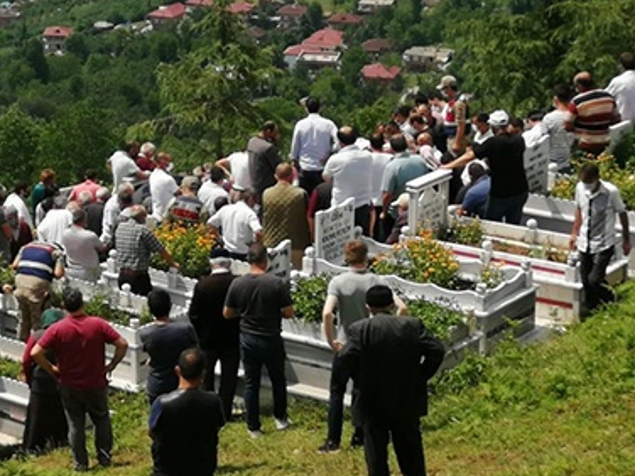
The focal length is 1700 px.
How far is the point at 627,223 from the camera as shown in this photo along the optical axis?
51.9ft

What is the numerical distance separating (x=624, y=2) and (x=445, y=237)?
1332cm

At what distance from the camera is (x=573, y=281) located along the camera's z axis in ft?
53.8

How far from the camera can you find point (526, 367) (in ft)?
49.0

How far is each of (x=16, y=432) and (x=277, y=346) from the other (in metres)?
3.23

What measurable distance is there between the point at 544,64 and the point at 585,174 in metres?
15.2

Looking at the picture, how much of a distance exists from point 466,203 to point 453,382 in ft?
12.7

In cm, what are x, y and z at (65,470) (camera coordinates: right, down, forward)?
(-190, 174, 1270)

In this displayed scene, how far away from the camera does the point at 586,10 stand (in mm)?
29223

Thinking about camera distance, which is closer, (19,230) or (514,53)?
(19,230)

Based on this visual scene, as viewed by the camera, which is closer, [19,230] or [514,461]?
[514,461]

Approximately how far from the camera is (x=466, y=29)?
3156cm

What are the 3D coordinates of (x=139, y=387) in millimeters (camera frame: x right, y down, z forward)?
(-1628, 1367, 15498)

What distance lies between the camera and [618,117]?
19.5 meters

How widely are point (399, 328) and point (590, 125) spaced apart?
8.68 meters

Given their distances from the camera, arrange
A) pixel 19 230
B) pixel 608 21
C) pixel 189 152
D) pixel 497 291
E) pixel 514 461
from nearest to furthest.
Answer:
pixel 514 461
pixel 497 291
pixel 19 230
pixel 608 21
pixel 189 152

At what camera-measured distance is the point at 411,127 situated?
2017 cm

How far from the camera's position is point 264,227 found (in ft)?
55.7

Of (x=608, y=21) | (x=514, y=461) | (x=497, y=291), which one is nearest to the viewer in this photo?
(x=514, y=461)

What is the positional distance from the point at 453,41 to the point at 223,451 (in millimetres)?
24388

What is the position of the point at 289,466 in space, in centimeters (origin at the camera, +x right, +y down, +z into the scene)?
(-22, 177, 1318)

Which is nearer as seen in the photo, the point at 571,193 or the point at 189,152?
the point at 571,193

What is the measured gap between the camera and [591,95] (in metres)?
19.1
